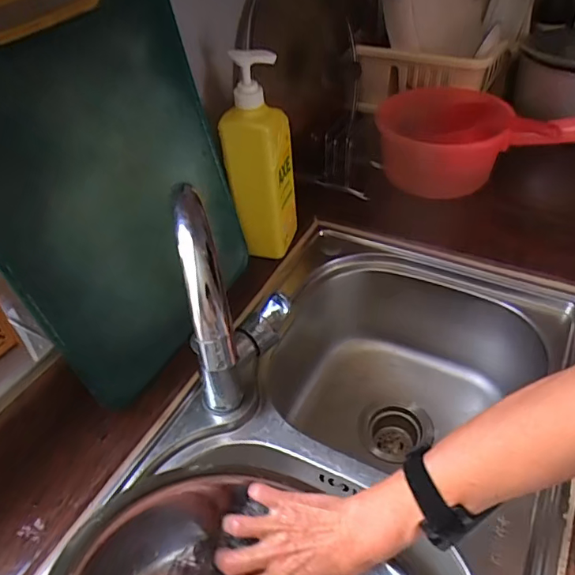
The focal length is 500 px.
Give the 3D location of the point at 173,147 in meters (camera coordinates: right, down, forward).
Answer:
(-0.135, -0.166, 0.586)

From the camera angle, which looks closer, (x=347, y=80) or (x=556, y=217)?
(x=347, y=80)

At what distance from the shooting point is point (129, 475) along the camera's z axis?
0.531 meters

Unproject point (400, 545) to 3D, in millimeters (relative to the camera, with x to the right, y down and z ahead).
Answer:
(86, 197, 379)

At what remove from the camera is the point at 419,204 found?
2.896 feet

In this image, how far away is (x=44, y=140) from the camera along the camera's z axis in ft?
1.418

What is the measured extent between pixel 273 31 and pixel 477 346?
0.570 metres

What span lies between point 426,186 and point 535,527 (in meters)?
0.549

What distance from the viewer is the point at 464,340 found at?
2.556 feet

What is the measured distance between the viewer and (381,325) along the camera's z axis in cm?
86.5

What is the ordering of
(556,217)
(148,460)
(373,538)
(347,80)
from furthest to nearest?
(556,217) → (347,80) → (148,460) → (373,538)

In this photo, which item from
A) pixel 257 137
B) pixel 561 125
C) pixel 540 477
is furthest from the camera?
pixel 561 125

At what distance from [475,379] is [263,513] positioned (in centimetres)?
46.6

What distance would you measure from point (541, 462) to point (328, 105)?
2.367 ft

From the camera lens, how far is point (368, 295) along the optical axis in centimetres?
81.7

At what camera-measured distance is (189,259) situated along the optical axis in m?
0.293

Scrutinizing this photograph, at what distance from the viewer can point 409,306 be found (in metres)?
0.806

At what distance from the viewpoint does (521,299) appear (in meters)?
0.699

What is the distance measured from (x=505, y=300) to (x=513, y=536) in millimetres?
334

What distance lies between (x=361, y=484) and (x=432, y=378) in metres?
0.333

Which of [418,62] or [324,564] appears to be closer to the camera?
[324,564]

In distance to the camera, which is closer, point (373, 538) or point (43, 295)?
point (373, 538)

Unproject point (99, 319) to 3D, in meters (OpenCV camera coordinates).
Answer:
(-0.193, 0.033, 0.508)
